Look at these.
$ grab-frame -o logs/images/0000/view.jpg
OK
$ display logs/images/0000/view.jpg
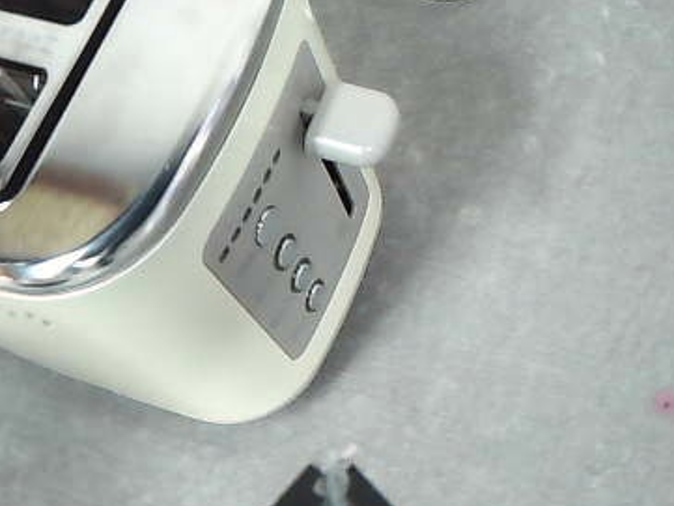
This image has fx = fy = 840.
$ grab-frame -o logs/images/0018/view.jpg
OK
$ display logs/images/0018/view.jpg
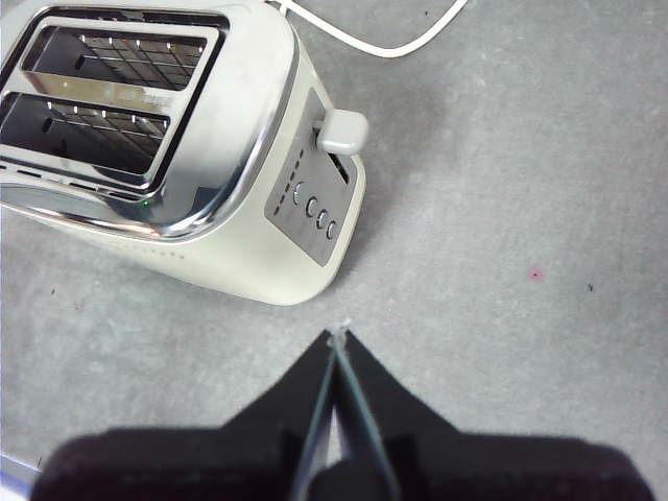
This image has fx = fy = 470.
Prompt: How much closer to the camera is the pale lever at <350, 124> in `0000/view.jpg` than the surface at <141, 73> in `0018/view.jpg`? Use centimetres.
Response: 5.5 cm.

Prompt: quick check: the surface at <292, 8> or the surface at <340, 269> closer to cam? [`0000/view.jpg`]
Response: The surface at <292, 8>.

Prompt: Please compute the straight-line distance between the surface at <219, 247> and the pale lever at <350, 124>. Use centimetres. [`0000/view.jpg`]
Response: 6.2 cm.

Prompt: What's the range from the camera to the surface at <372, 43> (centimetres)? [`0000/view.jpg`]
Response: 47.2 cm.

